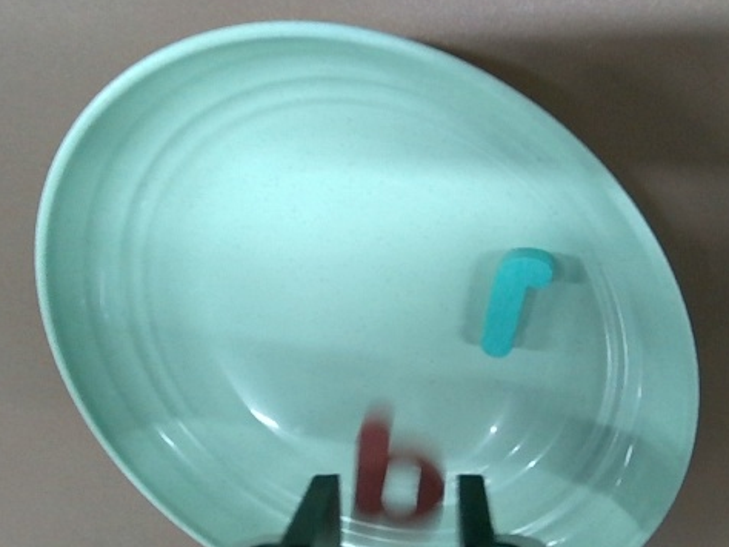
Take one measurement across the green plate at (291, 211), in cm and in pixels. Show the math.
Physical size ≈ 18.8 cm
Opposite edges: (51, 171), (685, 468)
Apparent size = √((685 − 51)² + (468 − 171)²) = 700 px
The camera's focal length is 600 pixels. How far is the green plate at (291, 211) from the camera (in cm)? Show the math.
Distance from the camera = focal length × physical size / apparent size = 600 × 18.8 / 700 = 16.1 cm
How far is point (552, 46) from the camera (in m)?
0.145
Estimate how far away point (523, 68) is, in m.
0.149
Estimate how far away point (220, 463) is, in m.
0.221
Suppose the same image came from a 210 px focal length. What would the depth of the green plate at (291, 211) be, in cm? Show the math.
Distance from the camera = focal length × physical size / apparent size = 210 × 18.8 / 700 = 5.6 cm
